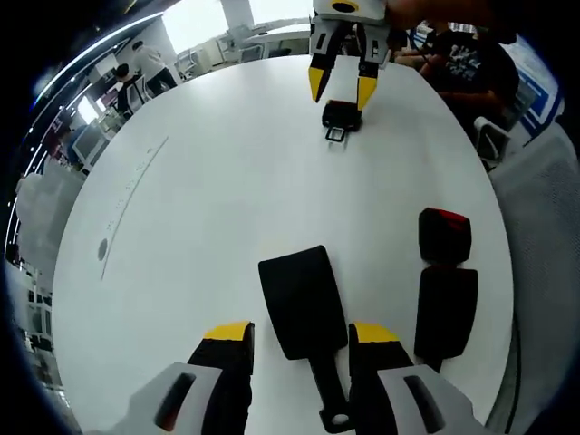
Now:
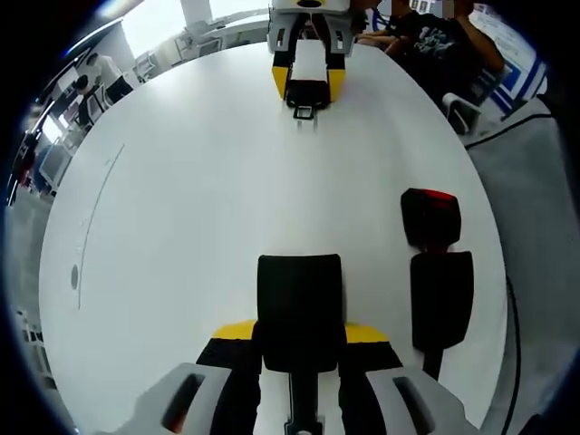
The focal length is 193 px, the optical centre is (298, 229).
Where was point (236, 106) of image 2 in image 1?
[276, 116]
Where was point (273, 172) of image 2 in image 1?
[306, 181]
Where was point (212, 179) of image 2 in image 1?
[250, 181]
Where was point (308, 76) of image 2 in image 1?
[344, 97]
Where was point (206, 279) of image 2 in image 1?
[234, 268]
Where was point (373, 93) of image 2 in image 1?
[404, 115]
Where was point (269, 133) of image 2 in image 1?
[306, 145]
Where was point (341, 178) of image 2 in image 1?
[367, 193]
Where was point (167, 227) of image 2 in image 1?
[203, 217]
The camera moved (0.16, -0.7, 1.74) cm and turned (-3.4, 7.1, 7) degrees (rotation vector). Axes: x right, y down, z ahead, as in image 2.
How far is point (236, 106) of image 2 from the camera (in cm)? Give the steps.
Match in image 1: (276, 116)
Lens distortion: too large to triangulate
Depth: about 20.5 cm
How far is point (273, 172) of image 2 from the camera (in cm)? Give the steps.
Match in image 1: (306, 181)
Lens distortion: small
Corrected for the turn = (306, 181) rotated by (3.4, -7.1, -7) degrees = (275, 169)
Disparity in y = 169 - 172 = -3 px, too small to triangulate
Depth: about 16.5 cm
